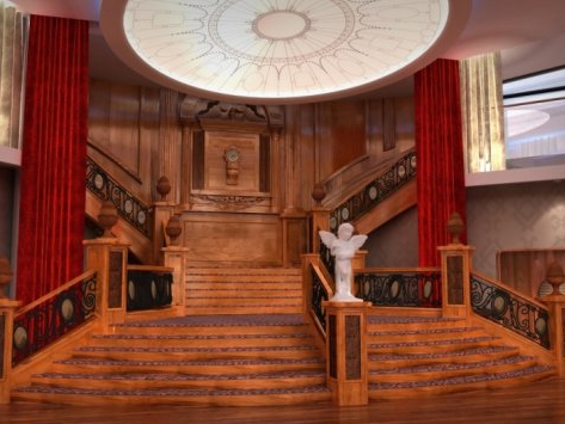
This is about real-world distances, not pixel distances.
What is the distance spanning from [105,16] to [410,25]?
374cm

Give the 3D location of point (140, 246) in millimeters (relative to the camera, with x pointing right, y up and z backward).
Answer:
(-2280, -556, -10465)

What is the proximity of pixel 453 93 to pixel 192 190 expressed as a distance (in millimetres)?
4883

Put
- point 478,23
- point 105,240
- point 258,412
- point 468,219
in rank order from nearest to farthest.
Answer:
point 258,412
point 105,240
point 478,23
point 468,219

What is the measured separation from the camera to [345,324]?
5.94 meters

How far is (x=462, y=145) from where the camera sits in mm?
10948

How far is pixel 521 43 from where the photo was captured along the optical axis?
34.4ft

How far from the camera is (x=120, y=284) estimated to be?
7280 millimetres

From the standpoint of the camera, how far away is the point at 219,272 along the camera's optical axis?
33.0 feet

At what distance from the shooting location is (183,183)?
12.1 metres

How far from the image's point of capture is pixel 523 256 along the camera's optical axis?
37.4 feet

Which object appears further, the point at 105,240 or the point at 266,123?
the point at 266,123

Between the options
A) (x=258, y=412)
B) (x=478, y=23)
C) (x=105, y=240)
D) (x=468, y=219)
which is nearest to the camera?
(x=258, y=412)

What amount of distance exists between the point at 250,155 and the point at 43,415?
7838mm

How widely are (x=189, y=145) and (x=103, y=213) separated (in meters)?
5.16

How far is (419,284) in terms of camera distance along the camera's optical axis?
8551 mm

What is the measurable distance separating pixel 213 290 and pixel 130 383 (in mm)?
3619

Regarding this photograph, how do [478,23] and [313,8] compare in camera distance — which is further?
[478,23]

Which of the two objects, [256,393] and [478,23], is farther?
[478,23]

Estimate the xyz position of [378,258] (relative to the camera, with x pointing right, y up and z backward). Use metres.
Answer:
(1.78, -0.87, -12.26)

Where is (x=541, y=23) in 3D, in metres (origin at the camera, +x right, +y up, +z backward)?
(3.82, 2.78, -9.72)

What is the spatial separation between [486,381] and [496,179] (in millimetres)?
4745

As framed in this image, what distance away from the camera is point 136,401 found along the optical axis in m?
5.72
